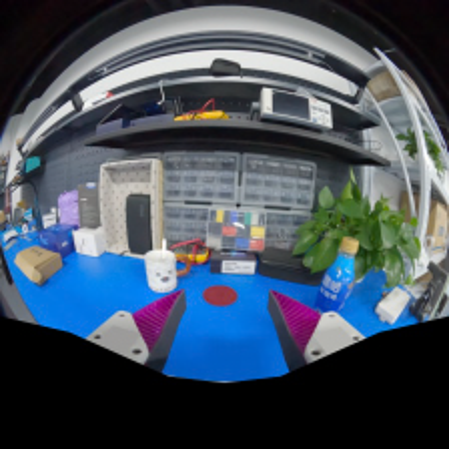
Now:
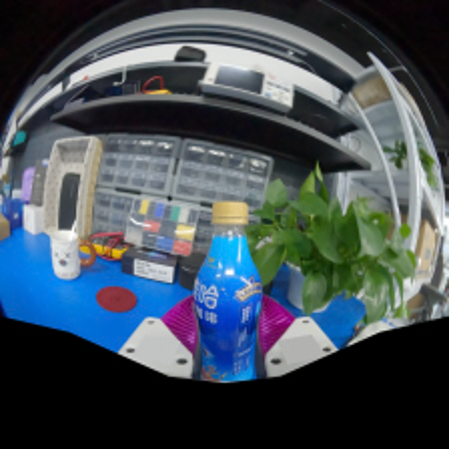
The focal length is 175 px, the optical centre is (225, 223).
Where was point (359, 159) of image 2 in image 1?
[381, 160]
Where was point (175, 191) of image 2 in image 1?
[243, 199]
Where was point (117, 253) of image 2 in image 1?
[201, 258]
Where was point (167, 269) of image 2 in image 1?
[250, 264]
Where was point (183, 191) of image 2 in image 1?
[249, 198]
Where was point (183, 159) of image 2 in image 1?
[246, 171]
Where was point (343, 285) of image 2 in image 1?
[373, 263]
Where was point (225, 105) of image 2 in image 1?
[281, 129]
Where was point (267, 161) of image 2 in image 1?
[312, 166]
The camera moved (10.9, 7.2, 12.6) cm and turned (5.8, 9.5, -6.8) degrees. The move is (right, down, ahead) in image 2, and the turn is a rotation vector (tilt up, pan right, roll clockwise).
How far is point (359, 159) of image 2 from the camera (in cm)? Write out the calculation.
Same point in image 1: (381, 160)
Lens distortion: too large to triangulate
Depth: about 38.2 cm
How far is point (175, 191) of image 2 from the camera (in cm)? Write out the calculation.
Same point in image 1: (243, 199)
Lens distortion: small
Corrected for the turn = (243, 199) rotated by (-5.8, -9.5, 6.8) degrees = (216, 217)
Parallax in x = 216 - 175 = 41 px
Pixels from centre = 216 - 225 = -9 px
Depth = (focal length * move right - pixels from centre * move ahead) / parallax = (175 * 10.9 - (-9) * 12.6) / 41 = (1907.5 - (-113.4)) / 41 = 2020.9 / 41 = 49.3 cm
